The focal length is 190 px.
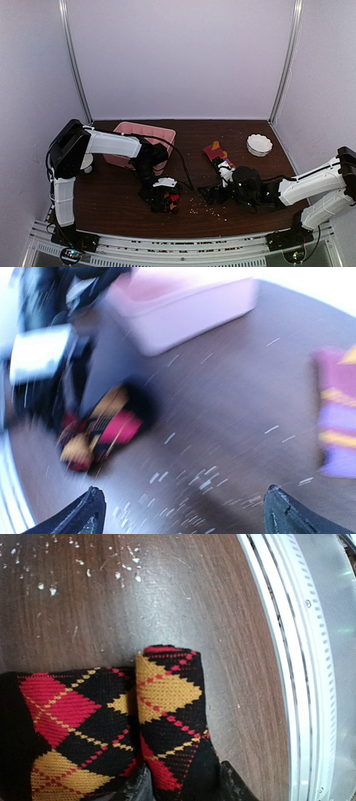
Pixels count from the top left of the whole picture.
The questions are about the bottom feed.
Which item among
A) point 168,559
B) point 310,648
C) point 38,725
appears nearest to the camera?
point 38,725

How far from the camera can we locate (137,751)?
0.286ft

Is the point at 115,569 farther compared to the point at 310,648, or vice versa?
the point at 310,648

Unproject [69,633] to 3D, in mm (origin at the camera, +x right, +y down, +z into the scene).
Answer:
(-62, -22, 88)

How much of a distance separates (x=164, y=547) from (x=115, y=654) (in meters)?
0.083

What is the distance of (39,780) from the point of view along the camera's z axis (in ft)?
0.212

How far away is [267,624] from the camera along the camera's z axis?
15.0 centimetres

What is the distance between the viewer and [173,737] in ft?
0.238

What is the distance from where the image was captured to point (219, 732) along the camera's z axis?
12.6cm

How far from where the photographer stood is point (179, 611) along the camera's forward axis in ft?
0.381

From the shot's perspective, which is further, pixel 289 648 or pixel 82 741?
pixel 289 648

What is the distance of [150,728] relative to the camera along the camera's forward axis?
0.075m

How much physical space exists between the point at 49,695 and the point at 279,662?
0.173m

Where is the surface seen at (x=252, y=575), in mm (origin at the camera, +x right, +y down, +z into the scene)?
(64, -89, 147)

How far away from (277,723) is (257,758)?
0.122ft

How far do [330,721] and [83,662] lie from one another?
0.971ft

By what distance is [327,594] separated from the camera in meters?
0.217

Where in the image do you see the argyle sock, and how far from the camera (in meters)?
(166,706), 0.073 meters
